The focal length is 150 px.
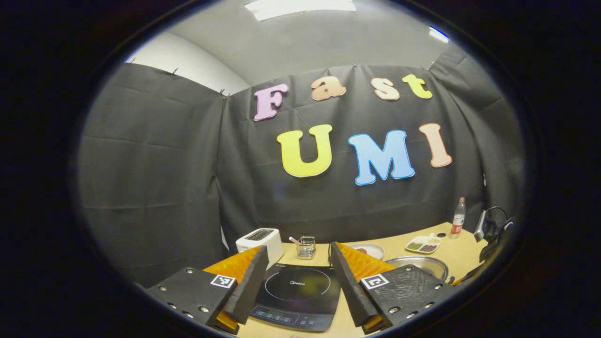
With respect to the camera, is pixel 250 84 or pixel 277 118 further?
pixel 250 84

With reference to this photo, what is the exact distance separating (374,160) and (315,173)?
0.362m

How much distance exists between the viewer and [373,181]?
77.9 centimetres

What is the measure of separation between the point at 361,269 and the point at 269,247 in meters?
0.602

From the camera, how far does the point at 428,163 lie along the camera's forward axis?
26.64 inches

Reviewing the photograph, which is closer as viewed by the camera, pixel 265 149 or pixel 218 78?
pixel 265 149

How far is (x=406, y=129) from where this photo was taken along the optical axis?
2.429ft

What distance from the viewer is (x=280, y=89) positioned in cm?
107.6

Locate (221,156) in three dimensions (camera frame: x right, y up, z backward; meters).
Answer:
(-0.612, 0.145, -1.062)

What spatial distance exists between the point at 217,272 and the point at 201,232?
0.959m

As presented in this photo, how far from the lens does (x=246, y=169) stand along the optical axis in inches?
39.64

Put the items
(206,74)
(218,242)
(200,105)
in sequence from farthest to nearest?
(206,74)
(200,105)
(218,242)

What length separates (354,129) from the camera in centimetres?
84.0

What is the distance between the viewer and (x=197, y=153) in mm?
918

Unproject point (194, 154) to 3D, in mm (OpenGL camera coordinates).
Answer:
(-765, 146, -892)

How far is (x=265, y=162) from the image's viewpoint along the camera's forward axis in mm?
971

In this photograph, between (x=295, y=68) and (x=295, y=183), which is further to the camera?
(x=295, y=68)

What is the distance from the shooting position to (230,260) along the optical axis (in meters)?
0.101

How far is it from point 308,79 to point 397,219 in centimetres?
134.4

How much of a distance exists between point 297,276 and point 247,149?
0.943 meters

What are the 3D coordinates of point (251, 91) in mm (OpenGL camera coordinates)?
(-453, 867, -1182)

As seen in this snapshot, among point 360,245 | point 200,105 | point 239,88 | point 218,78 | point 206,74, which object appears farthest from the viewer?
point 239,88

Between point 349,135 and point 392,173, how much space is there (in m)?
0.365
